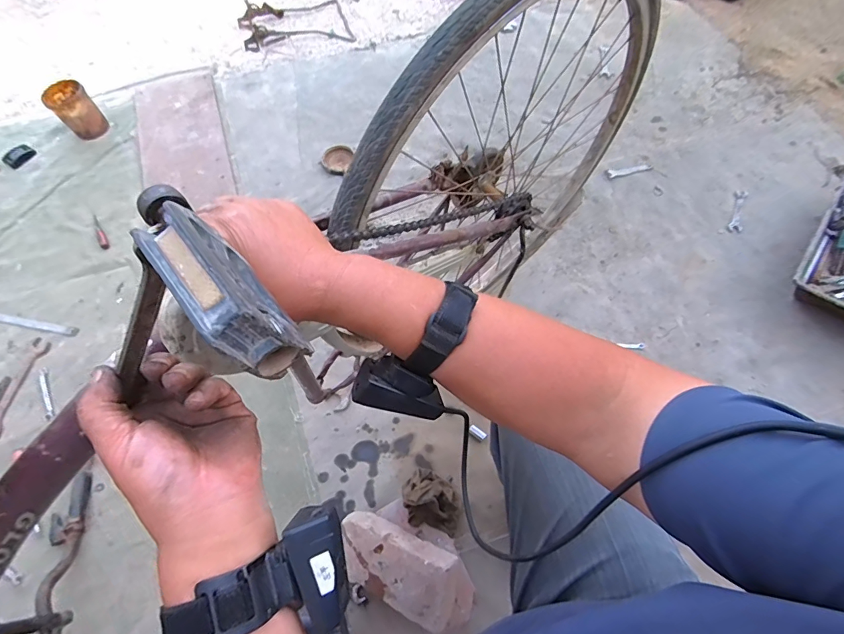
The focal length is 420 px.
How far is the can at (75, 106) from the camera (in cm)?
132.6
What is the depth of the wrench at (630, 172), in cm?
126.0
